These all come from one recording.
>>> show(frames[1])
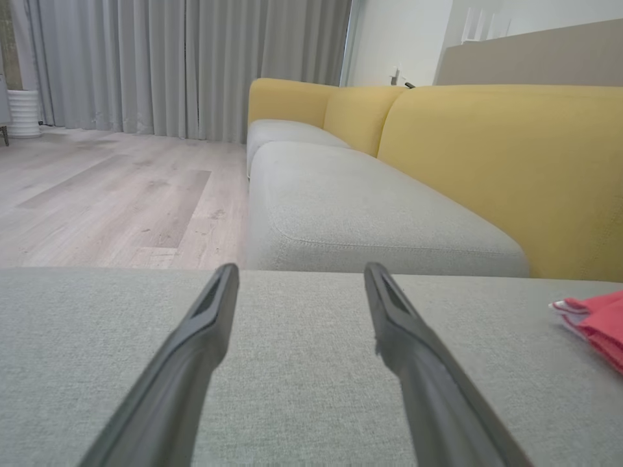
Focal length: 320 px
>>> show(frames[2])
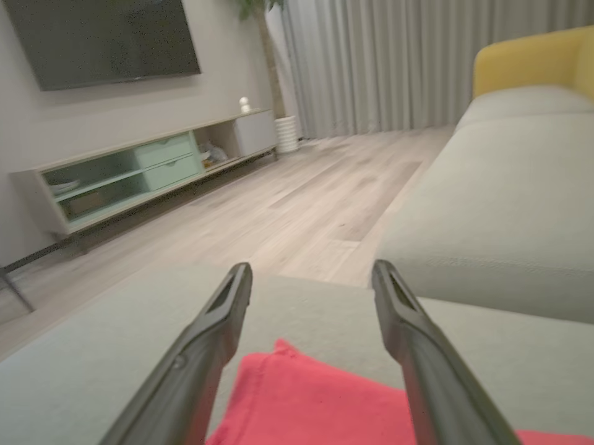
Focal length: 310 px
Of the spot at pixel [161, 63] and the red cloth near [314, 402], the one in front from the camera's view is the red cloth near [314, 402].
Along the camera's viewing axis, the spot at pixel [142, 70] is 2.16 meters out.
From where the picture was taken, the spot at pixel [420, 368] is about 0.06 meters away.
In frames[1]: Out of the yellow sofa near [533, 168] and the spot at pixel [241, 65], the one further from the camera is the spot at pixel [241, 65].
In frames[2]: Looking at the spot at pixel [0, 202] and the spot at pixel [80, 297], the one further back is the spot at pixel [0, 202].
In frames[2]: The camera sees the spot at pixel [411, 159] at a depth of 2.19 meters.
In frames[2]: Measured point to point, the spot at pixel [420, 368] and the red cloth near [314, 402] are 0.13 meters apart.
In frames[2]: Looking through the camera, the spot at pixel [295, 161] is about 2.87 meters away.
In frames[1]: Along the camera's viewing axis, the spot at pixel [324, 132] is 2.14 meters out.
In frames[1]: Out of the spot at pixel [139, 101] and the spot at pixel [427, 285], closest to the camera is the spot at pixel [427, 285].
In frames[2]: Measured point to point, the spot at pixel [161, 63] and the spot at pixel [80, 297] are 1.76 meters apart.
